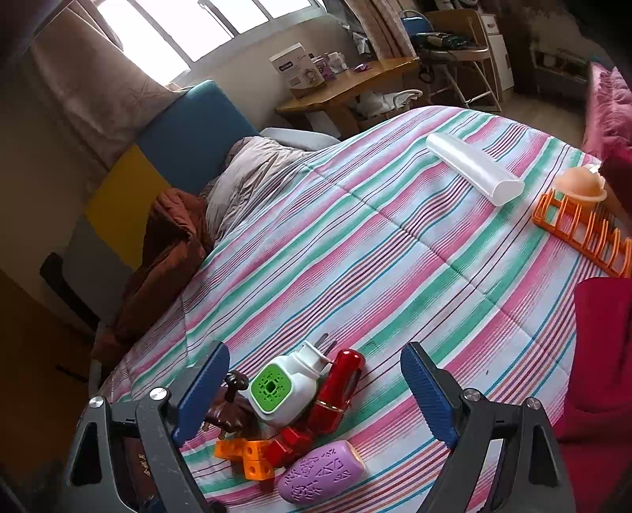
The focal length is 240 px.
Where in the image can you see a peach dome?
[581,183]

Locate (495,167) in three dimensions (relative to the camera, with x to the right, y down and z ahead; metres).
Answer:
(0.197, -0.118, 0.189)

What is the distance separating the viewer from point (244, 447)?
0.176m

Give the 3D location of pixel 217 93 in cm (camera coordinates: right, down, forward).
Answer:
(-36.0, -68.4, 66.5)

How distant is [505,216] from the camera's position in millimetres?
191

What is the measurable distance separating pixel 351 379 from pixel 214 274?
30.4 cm

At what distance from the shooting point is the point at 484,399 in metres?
0.062

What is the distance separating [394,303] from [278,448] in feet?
0.524

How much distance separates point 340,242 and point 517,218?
209mm

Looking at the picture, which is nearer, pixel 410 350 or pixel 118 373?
pixel 410 350

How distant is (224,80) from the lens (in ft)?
2.651

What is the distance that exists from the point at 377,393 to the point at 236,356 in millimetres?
174

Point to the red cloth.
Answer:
(600,355)

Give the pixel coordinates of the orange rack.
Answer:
(581, 233)

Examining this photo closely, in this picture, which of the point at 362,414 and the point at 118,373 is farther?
the point at 118,373

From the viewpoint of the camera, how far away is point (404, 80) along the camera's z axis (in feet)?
2.372

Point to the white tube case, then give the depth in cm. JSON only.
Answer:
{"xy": [474, 174], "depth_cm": 20.5}

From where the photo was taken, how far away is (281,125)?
1037 millimetres

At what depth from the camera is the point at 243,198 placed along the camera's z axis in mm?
521

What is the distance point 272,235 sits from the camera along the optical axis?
36.0 cm

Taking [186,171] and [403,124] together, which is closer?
[403,124]
